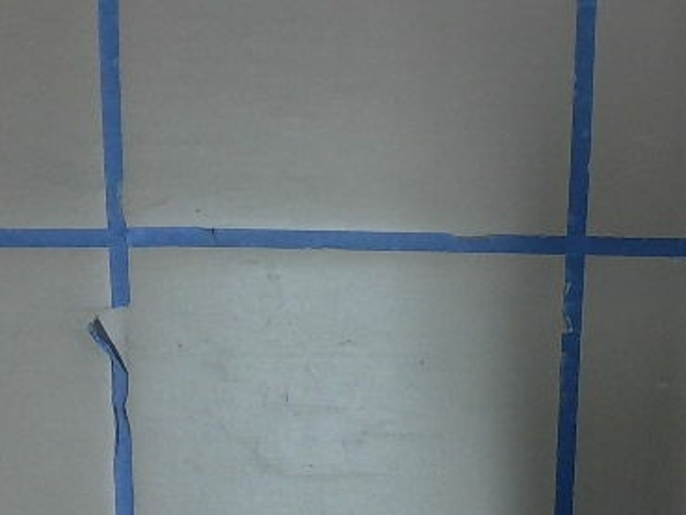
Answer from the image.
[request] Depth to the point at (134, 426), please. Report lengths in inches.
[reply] 19.0
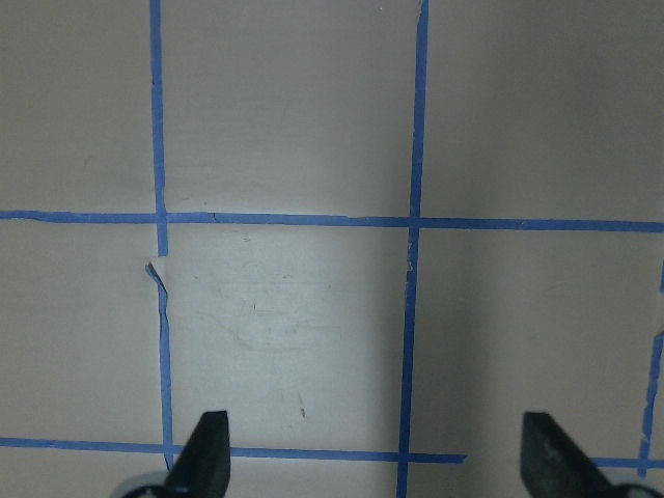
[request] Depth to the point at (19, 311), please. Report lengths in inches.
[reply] 18.9
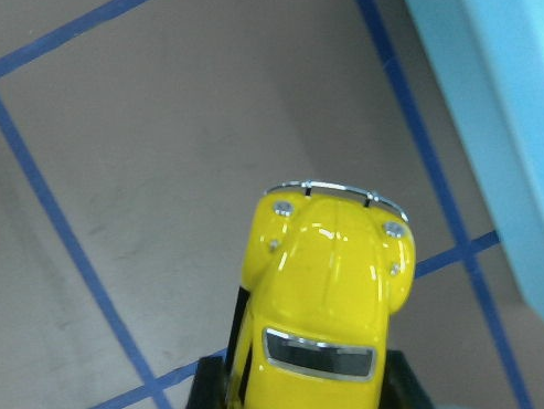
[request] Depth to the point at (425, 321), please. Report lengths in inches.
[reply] 14.2
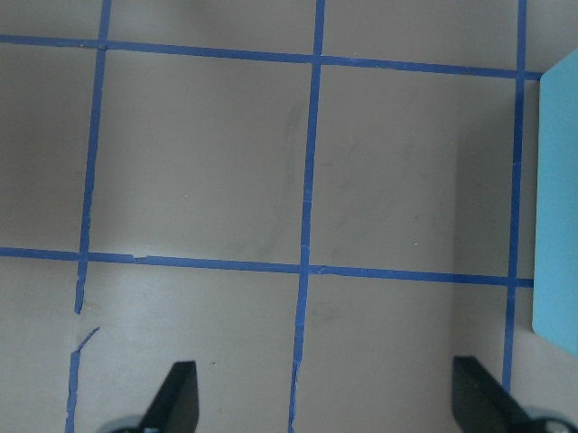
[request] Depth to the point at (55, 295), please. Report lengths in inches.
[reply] 18.3
